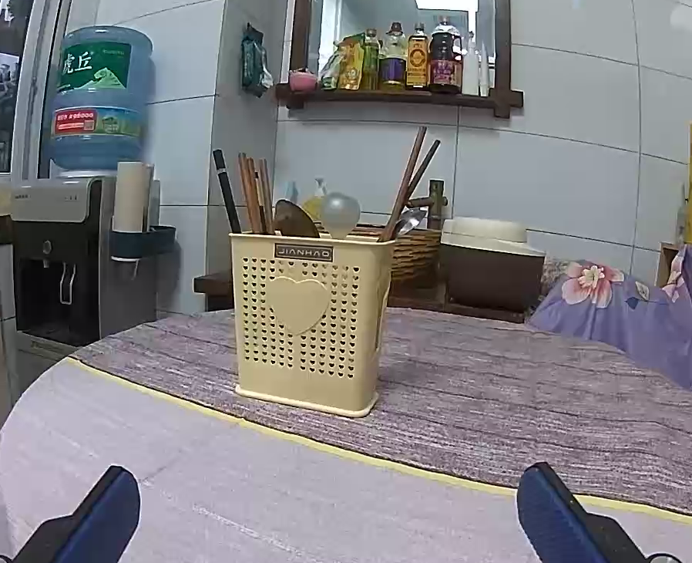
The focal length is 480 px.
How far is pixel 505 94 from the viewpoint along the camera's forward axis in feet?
4.205

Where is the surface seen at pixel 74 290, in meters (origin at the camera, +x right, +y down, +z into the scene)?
(-0.658, 0.007, 1.018)

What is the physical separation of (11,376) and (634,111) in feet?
6.611

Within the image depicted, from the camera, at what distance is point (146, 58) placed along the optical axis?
43.49 inches

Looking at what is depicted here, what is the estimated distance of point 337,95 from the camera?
1391 millimetres

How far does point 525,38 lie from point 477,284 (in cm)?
89.6

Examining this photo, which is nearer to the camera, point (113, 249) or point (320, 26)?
point (113, 249)

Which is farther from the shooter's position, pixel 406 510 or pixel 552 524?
pixel 406 510

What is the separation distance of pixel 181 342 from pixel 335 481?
0.361 meters

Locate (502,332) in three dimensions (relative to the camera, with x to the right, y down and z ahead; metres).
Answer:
(0.254, 0.078, 0.739)

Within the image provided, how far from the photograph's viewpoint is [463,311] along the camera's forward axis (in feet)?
3.215

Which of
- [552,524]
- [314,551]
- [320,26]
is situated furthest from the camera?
[320,26]

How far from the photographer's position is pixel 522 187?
135.7 centimetres

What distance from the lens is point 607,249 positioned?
4.287 feet

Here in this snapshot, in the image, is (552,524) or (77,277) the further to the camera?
(77,277)

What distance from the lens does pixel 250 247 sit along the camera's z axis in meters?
0.411

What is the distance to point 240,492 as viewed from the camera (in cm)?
27.8

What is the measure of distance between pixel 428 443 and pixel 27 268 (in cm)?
114.9

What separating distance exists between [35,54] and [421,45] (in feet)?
3.747

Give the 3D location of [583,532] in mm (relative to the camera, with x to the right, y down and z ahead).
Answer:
(48, 48, 76)

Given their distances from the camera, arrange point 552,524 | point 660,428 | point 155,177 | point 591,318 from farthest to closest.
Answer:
point 155,177, point 591,318, point 660,428, point 552,524

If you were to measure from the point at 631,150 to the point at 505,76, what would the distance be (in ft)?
1.482

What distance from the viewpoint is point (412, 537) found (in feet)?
0.792
